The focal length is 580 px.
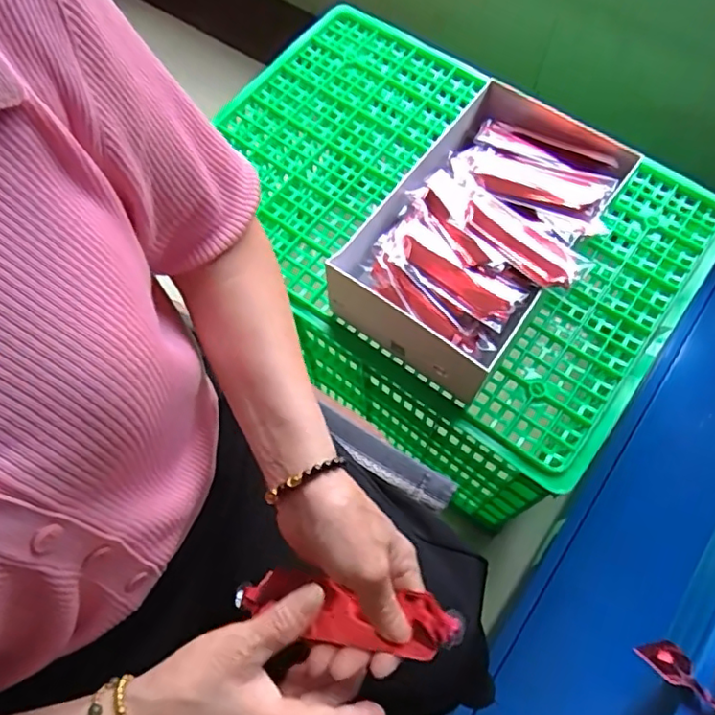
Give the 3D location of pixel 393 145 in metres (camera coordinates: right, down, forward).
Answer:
(0.050, -0.294, 0.806)

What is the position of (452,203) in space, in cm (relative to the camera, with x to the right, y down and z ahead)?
(10.5, -16.9, 63.7)

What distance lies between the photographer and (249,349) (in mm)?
363

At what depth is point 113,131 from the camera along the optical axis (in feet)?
0.816

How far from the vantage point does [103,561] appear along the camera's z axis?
0.297m

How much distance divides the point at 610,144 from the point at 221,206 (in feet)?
1.590

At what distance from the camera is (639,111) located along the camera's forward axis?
1.137 m

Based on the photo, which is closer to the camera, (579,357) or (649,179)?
(579,357)

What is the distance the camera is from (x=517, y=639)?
0.862 metres

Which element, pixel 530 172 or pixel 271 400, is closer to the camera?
pixel 271 400

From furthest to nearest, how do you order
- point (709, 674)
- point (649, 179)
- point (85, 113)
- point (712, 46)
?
point (712, 46) > point (649, 179) > point (709, 674) > point (85, 113)

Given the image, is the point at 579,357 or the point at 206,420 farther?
the point at 579,357

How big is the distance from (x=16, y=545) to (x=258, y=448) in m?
0.148

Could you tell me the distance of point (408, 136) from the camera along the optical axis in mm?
809

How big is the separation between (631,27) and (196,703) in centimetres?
119.5

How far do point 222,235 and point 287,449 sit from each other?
0.458 ft

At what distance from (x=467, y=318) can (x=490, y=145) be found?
8.62 inches

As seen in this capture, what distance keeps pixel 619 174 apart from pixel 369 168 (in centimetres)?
31.4

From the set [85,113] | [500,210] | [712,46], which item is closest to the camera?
[85,113]

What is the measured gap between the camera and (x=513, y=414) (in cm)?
65.4

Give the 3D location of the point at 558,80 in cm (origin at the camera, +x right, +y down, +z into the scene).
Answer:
(41.4, -57.0, 119.8)

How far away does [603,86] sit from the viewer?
1150mm

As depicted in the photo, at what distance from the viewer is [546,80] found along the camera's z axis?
47.83 inches
